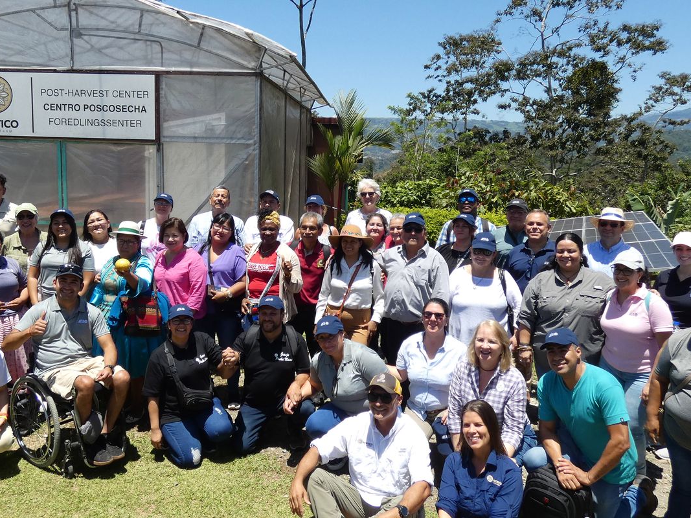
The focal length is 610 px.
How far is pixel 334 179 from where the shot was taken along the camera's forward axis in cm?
1529

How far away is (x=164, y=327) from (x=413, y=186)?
1322cm

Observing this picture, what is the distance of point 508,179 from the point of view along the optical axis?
17.8m

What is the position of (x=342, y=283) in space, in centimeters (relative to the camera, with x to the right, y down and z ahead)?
(-3, 22, 535)

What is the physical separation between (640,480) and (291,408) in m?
2.47

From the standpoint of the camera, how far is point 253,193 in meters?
8.96

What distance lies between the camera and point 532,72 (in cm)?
2646

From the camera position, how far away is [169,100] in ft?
28.8

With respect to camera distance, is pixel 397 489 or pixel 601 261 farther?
pixel 601 261

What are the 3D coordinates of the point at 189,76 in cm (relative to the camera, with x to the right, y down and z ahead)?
(-226, -264, 873)

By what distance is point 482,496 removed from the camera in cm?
353

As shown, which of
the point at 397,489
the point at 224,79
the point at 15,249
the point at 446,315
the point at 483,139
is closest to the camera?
the point at 397,489

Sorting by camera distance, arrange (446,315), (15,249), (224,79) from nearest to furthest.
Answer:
(446,315)
(15,249)
(224,79)

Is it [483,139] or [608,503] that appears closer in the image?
[608,503]

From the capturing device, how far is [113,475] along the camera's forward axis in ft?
15.1

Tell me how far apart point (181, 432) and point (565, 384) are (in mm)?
2914

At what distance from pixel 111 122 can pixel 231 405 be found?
16.6 feet

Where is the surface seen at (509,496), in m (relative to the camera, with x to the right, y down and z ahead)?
(0.92, 1.34, 3.52)

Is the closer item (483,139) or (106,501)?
(106,501)

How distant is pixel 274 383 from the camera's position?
200 inches

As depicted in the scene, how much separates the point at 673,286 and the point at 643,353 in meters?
1.09

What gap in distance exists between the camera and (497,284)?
16.4 feet

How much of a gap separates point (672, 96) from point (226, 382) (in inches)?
1083
